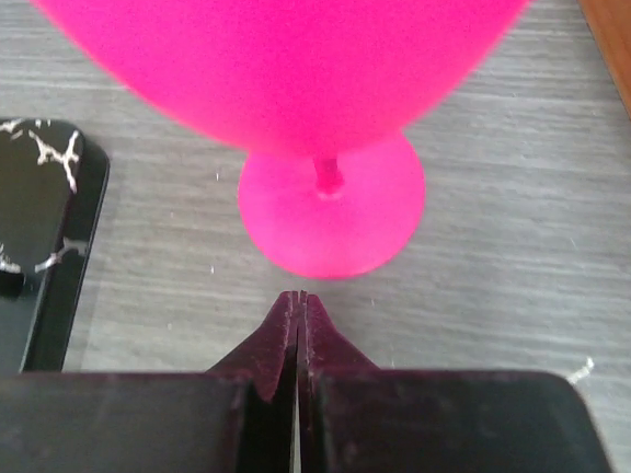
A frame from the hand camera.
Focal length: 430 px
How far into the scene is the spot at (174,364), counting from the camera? Its depth is about 0.160 m.
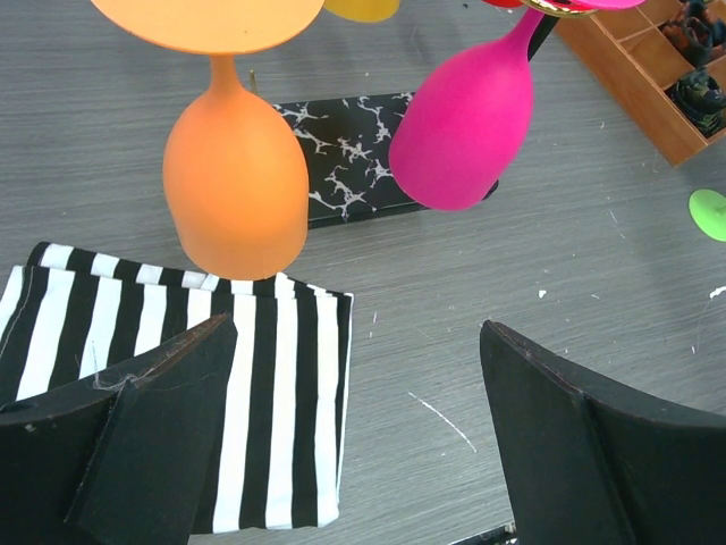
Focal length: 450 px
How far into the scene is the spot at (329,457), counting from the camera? Its depth is about 0.351 m.
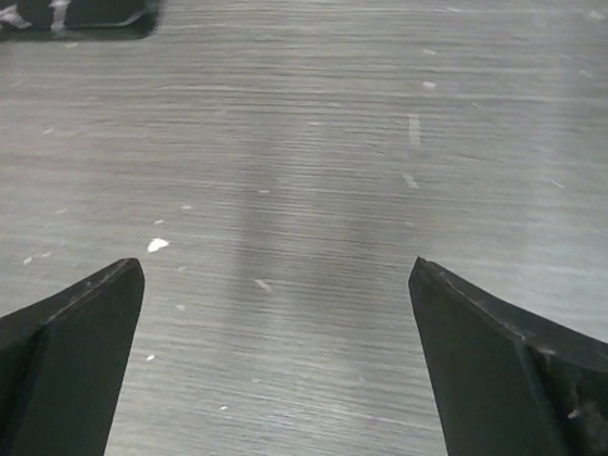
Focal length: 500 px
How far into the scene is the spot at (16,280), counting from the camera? Its depth is about 0.285 m.
